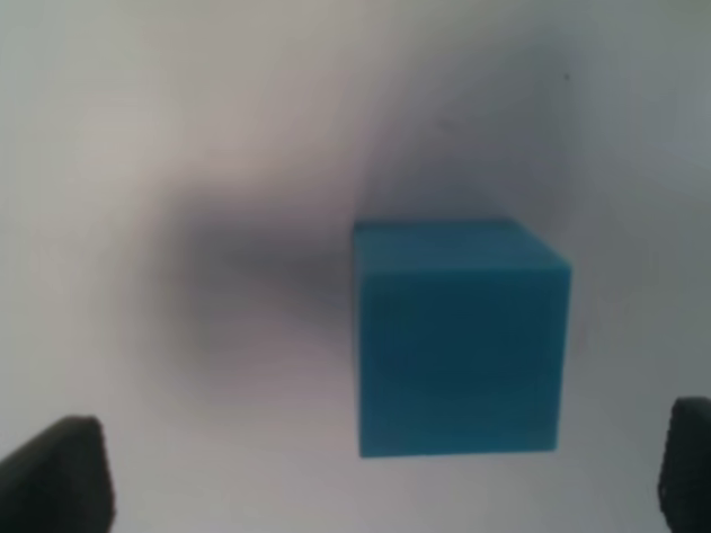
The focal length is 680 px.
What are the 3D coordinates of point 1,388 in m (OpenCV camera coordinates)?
(-0.084, 0.029, 0.166)

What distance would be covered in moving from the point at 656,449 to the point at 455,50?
113 mm

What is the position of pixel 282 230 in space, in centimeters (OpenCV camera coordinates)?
(-1.7, -0.8, 16.0)

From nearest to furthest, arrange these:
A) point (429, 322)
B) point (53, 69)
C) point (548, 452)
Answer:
point (429, 322), point (53, 69), point (548, 452)

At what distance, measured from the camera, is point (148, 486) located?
17.4cm

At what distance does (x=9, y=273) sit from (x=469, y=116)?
0.111 meters

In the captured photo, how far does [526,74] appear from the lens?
0.506 feet

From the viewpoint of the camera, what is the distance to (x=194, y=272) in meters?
0.161

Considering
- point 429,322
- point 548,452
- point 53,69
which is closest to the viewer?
point 429,322

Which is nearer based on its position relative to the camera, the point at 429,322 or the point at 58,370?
the point at 429,322

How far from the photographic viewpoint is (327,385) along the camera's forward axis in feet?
0.558

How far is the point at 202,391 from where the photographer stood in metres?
0.169

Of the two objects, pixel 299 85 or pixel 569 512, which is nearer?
pixel 299 85

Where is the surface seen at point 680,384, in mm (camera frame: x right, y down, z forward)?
(82, 30, 175)

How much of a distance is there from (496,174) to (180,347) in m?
0.085

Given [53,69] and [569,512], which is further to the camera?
[569,512]

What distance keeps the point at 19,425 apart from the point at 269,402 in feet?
0.198

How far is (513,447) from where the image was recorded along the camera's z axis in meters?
0.137

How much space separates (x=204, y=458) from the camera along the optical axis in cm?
17.3

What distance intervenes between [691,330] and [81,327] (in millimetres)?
148

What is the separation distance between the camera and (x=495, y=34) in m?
0.152

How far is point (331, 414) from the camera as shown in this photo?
0.172m

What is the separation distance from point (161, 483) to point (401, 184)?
0.096m
